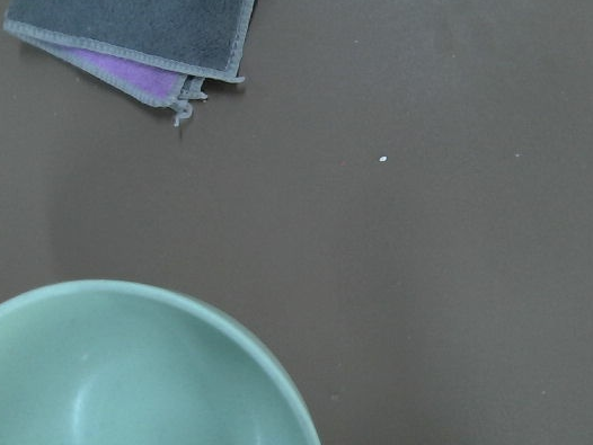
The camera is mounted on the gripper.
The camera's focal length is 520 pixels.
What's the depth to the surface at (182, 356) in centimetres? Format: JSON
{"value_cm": 19.8}
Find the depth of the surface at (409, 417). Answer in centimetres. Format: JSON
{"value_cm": 25.9}
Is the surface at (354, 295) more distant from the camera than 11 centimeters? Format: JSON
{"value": true}
